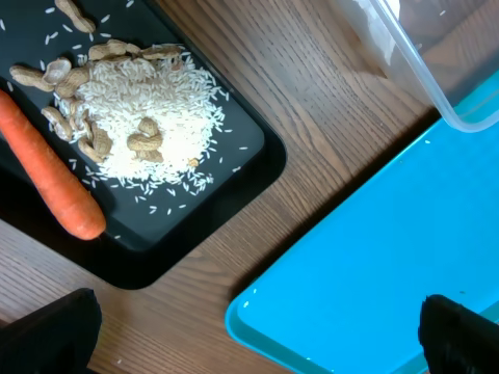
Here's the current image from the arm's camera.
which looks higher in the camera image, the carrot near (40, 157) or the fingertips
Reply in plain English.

The carrot near (40, 157) is higher in the camera image.

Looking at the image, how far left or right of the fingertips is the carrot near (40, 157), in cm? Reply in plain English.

The horizontal offset in the image from the tool tip to the carrot near (40, 157) is 16.2 centimetres to the left.

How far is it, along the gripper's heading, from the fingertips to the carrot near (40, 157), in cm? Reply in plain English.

Along the gripper's pointing direction, the carrot near (40, 157) lies ahead of the fingertips by 15.8 centimetres.

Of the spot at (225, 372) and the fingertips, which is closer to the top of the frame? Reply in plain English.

The fingertips are nearer the top of the frame than the spot at (225, 372).

